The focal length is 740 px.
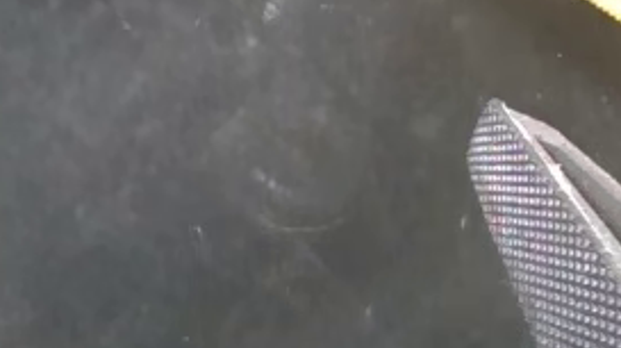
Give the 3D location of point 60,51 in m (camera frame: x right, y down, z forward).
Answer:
(-0.108, -0.053, 0.305)

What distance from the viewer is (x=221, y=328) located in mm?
276

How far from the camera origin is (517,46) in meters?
0.319

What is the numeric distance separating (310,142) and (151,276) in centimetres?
8.2

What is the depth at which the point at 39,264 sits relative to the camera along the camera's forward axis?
0.277 m

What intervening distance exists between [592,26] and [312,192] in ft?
0.431

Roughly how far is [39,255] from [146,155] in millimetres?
59

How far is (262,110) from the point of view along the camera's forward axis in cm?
30.3

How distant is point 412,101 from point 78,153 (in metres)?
0.136

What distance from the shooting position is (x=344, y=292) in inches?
11.17

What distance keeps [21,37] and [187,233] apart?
4.56 inches

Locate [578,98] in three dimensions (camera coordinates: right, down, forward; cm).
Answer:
(10.1, -2.9, 31.4)

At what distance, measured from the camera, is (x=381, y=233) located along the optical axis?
29.2 cm

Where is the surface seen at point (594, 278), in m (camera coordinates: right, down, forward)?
(0.036, 0.014, 0.106)

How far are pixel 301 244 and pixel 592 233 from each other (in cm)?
18.6

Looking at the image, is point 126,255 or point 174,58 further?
point 174,58

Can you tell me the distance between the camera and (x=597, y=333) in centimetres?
10.5

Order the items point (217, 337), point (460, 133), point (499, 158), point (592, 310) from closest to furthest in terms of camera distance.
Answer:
point (592, 310) → point (499, 158) → point (217, 337) → point (460, 133)

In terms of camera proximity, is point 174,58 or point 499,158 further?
point 174,58

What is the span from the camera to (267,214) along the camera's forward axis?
0.290 meters

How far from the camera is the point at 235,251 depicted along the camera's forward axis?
11.22 inches

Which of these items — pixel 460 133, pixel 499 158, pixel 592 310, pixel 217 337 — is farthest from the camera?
pixel 460 133

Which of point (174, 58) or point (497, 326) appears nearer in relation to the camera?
point (497, 326)
